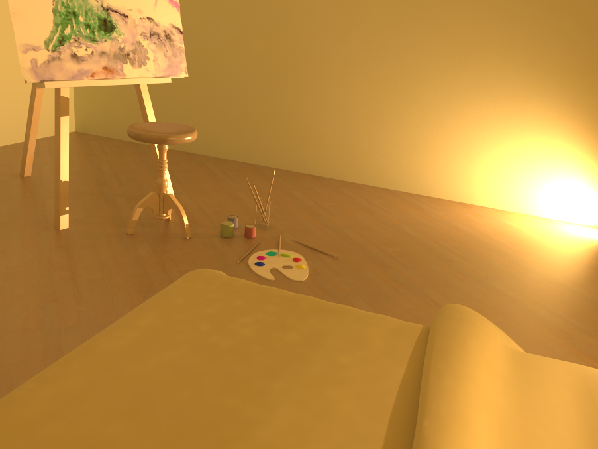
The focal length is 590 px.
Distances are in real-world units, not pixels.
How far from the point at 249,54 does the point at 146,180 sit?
1272mm

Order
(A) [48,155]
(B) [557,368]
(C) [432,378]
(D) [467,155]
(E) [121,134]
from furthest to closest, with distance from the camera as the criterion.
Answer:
(E) [121,134] → (A) [48,155] → (D) [467,155] → (B) [557,368] → (C) [432,378]

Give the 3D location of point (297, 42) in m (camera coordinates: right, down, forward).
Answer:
(-0.01, -1.32, 4.31)

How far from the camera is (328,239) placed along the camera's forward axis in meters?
3.25

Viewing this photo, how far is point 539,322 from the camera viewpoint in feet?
8.28

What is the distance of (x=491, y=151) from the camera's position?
403 cm

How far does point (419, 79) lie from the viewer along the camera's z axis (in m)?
4.07

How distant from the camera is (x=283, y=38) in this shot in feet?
14.2

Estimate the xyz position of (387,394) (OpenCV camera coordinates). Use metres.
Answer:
(0.18, 0.35, 1.21)

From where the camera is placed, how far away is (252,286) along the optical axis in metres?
1.62

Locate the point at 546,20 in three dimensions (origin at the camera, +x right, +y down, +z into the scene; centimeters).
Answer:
(154, -126, 370)

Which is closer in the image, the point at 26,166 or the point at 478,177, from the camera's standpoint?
the point at 26,166

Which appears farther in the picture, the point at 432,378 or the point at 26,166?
the point at 26,166

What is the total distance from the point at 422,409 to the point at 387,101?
3.37 m

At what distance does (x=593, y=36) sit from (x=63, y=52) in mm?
3064

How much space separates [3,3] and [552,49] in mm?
3838

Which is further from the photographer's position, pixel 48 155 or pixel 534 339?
pixel 48 155

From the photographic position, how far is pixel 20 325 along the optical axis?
83.5 inches

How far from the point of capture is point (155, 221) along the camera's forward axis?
3272 mm

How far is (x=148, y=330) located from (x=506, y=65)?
327 cm

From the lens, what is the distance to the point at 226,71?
4.57m

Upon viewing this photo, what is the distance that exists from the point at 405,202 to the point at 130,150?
227 cm

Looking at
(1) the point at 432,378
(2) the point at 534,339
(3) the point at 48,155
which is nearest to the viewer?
(1) the point at 432,378
